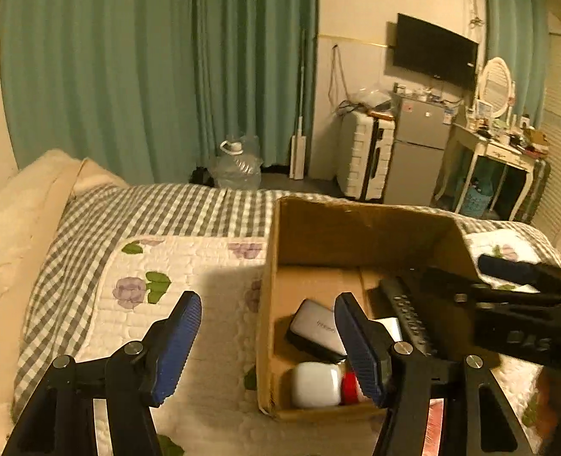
[request] The point at (288, 90) closer than the point at (267, 381)?
[A] Yes
[B] No
[reply] B
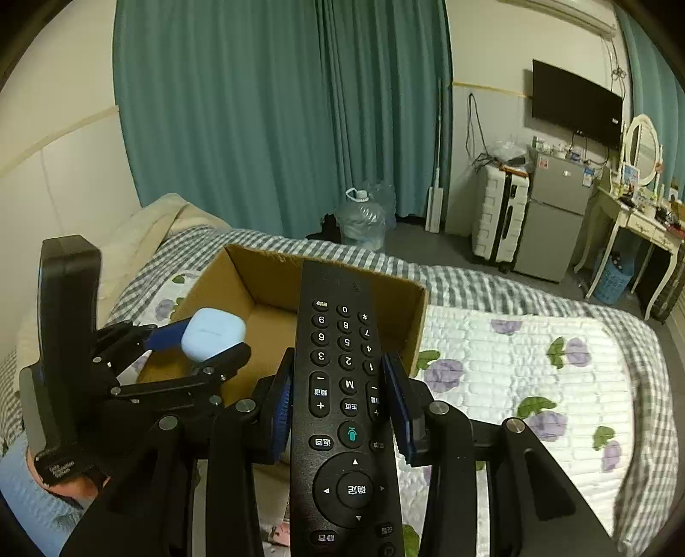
[request] The point at (256, 251) closer than the point at (281, 438)?
[A] No
[B] Yes
[reply] A
